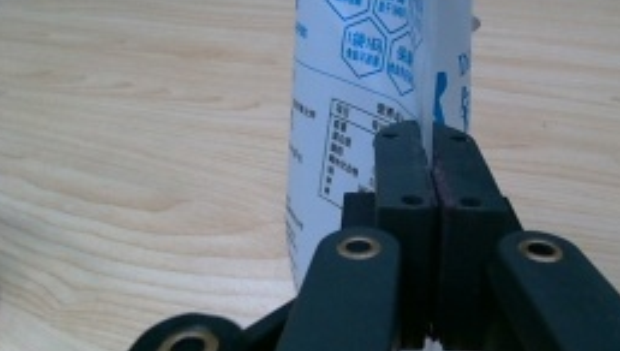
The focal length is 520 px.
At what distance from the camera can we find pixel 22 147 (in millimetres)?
364

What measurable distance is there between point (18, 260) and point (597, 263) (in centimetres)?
27.1

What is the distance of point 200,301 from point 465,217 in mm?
179

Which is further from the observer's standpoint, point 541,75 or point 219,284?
point 541,75

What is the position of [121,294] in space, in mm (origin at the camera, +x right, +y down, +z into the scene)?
(-82, 52, 246)

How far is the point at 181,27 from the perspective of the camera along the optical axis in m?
0.490

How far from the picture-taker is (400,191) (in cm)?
8.2

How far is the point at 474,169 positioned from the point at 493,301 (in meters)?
0.024

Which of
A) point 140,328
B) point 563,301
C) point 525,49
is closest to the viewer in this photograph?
point 563,301

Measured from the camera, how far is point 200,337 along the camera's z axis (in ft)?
0.205

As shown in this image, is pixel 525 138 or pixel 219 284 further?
pixel 525 138

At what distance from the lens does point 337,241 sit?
0.245 feet

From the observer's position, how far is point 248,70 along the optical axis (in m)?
0.399

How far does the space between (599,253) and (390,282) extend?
0.185 m

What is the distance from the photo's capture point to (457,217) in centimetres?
7.6

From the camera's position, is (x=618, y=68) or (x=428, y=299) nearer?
(x=428, y=299)

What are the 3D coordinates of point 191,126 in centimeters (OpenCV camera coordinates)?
(-7.6, -3.2, 35.0)

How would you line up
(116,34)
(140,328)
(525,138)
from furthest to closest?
(116,34) > (525,138) > (140,328)

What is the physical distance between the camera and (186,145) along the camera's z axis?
1.090 feet

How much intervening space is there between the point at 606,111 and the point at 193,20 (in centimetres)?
37.1

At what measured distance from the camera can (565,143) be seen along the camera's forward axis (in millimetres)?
270

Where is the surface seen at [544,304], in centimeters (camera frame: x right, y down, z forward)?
(2.8, 1.5, 5.9)

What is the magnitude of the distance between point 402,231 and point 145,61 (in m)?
0.405
